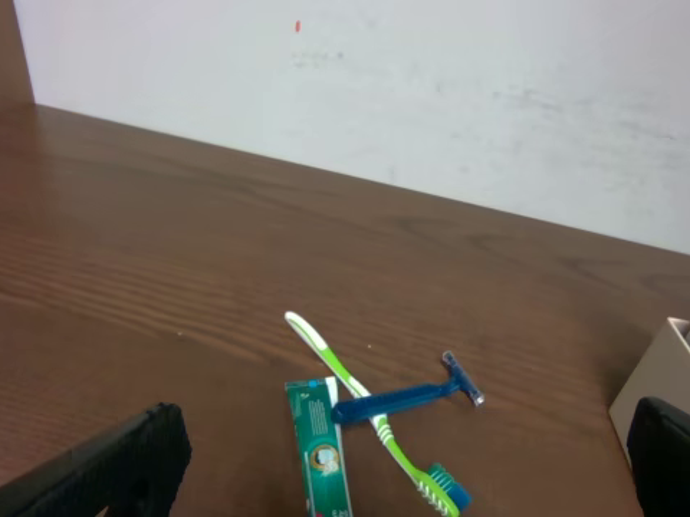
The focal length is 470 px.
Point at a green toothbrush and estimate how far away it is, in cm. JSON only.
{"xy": [427, 480], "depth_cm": 25.9}
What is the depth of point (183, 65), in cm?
57.7
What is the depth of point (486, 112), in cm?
55.6
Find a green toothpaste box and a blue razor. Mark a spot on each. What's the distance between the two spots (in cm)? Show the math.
Green toothpaste box: pixel (312, 394), depth ≈ 29.3 cm
Blue razor: pixel (357, 410), depth ≈ 28.5 cm
Gap across the image ≈ 3.0 cm
Depth gap = 29.3 - 28.5 = 0.8 cm
Total distance = sqrt(gap across the image^2 + depth gap^2) = sqrt(3.0^2 + 0.8^2) = 3.1 cm
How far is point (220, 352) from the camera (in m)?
0.32
